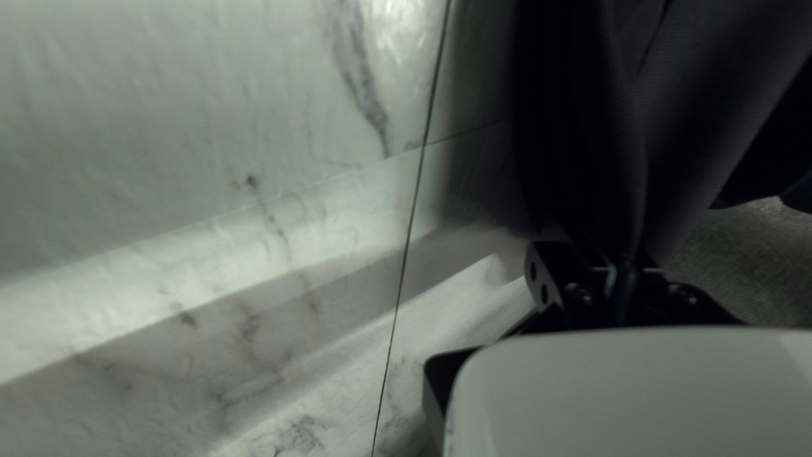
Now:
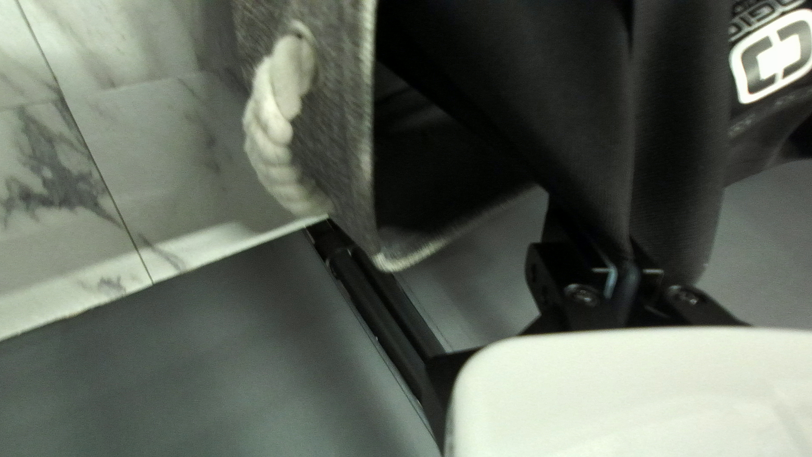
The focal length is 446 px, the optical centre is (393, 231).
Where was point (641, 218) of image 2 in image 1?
moved
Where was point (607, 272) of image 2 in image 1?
on the gripper
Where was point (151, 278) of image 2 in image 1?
out of view
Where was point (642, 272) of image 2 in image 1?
on the gripper
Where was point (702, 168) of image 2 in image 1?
moved
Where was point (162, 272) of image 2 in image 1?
out of view
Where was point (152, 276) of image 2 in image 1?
out of view
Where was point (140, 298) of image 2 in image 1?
out of view
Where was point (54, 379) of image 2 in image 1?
out of view
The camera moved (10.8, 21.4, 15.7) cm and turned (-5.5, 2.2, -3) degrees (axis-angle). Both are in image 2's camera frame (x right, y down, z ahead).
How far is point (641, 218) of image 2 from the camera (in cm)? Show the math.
In image 1: it moved, so can't triangulate
Depth by eye ~ 15.1 cm
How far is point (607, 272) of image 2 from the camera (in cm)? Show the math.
In image 1: it moves with the camera, so can't triangulate
Depth by eye ~ 12.0 cm
